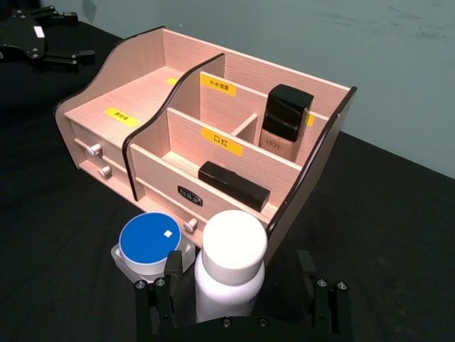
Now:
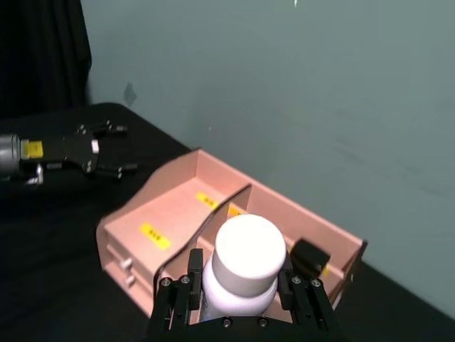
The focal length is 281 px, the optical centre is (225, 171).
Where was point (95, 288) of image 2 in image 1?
[71, 184]
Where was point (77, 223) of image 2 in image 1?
[45, 131]
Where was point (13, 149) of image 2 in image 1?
out of view
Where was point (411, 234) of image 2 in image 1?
[405, 95]
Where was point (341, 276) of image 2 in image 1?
[326, 119]
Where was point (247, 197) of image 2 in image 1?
[221, 70]
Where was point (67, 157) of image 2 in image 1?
[6, 44]
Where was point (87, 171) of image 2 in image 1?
[34, 57]
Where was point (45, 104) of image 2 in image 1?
out of view
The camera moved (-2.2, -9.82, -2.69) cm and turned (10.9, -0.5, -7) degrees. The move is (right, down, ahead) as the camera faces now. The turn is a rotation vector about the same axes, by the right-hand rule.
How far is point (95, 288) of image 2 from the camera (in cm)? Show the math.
Match in image 1: (71, 184)
Lens distortion: small
Corrected for the turn = (71, 184) rotated by (-10.9, 0.5, 7) degrees = (67, 219)
Parallax in y = 219 - 288 = -69 px
Pixels from centre = 219 - 171 = 48 px
Depth = (focal length · move down - pixels from centre · move ahead) / parallax = (281 · (-9.82) - 48 · (-2.69)) / (-69) = (-2759.42 - (-129.12)) / (-69) = -2630.3 / (-69) = 38.1 cm
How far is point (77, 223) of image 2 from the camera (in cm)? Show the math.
Match in image 1: (45, 131)
Lens distortion: small
Corrected for the turn = (45, 131) rotated by (-10.9, 0.5, 7) degrees = (54, 164)
Parallax in y = 164 - 223 = -59 px
Pixels from centre = 164 - 171 = -7 px
Depth = (focal length · move down - pixels from centre · move ahead) / parallax = (281 · (-9.82) - (-7) · (-2.69)) / (-59) = (-2759.42 - 18.83) / (-59) = -2778.25 / (-59) = 47.1 cm
